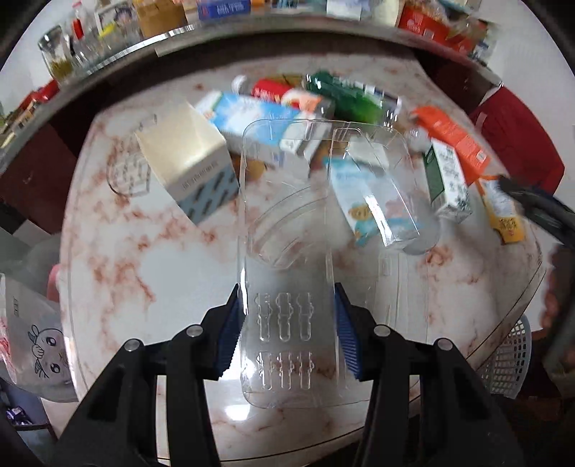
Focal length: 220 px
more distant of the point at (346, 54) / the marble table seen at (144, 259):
The point at (346, 54)
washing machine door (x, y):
Not in view
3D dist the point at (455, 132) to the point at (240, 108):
413 millimetres
